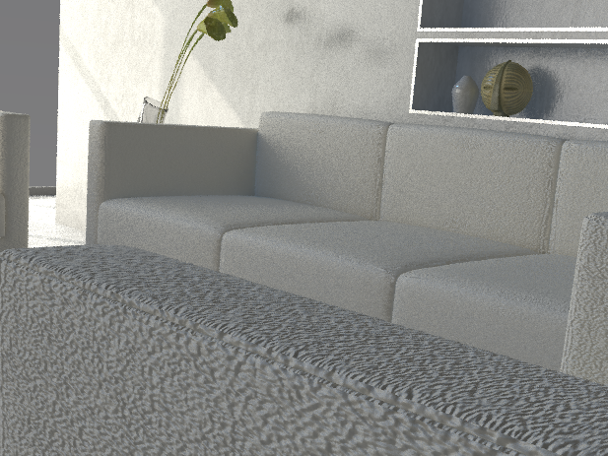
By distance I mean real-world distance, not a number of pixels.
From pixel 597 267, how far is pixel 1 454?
66 cm

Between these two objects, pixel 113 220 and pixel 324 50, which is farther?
pixel 324 50

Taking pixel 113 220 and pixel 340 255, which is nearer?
pixel 340 255

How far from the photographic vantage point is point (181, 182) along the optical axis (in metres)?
2.80

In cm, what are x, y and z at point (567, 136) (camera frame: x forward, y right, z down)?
(243, 73, -25)

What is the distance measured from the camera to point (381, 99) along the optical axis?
9.50 feet

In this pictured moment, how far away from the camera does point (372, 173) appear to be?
263cm

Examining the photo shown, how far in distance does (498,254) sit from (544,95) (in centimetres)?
82

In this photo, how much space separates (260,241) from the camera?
2095 millimetres

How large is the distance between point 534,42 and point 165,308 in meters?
2.29

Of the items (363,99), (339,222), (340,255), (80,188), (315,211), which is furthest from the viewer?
(80,188)

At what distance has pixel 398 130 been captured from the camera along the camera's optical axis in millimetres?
2554

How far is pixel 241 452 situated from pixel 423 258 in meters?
1.62

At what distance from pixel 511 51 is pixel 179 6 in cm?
148

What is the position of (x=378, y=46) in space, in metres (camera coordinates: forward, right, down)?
(2.90, 0.25, -0.59)

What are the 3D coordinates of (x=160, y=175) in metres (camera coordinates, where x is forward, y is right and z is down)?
(2.73, -0.45, -0.16)

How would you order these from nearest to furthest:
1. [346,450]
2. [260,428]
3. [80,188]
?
[346,450] < [260,428] < [80,188]

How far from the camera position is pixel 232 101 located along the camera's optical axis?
3.43 m

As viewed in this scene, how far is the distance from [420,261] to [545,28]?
937 mm

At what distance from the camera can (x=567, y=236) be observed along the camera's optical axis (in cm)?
218

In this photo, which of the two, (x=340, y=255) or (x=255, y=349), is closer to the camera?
(x=255, y=349)

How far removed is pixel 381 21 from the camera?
289cm

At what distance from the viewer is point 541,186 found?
223 cm
